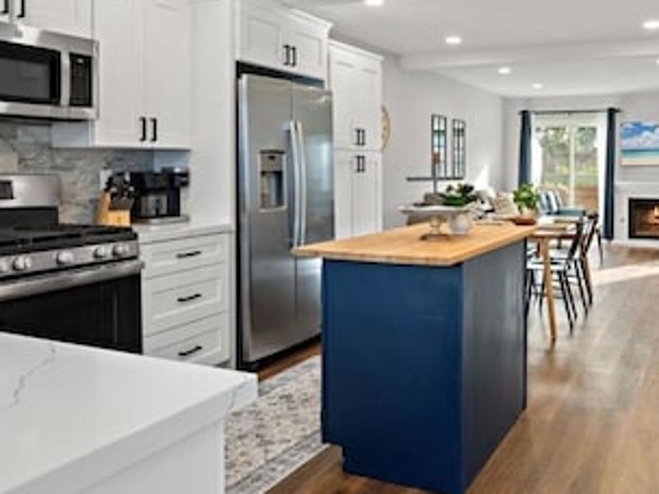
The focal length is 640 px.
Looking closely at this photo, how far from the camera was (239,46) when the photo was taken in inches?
155

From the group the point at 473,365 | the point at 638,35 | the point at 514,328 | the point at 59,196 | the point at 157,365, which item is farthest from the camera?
the point at 638,35

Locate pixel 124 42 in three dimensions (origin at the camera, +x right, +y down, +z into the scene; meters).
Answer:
(-1.08, -1.13, 3.70)

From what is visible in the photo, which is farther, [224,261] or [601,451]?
[224,261]

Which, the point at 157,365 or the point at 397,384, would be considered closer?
the point at 157,365

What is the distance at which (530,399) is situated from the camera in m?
3.37

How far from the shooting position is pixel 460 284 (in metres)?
2.37

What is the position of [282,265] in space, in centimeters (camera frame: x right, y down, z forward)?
(-26, 10, 432)

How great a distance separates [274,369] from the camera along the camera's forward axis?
4.20 meters

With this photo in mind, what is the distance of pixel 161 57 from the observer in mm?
3911

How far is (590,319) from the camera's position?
16.3 ft

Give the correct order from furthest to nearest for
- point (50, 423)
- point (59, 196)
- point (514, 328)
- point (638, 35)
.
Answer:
point (638, 35) → point (59, 196) → point (514, 328) → point (50, 423)

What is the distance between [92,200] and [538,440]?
282cm

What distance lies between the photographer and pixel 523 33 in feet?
18.2

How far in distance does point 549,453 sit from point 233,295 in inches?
83.8

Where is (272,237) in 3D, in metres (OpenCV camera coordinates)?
(-0.33, -0.08, 4.21)

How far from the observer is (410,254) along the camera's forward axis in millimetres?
2365

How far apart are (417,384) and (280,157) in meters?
2.14

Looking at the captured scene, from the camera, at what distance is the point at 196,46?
4.06m

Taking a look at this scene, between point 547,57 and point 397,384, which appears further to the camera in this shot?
point 547,57

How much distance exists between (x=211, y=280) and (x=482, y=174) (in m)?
6.71

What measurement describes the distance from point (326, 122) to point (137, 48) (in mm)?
1322

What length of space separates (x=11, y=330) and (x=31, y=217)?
0.93 metres
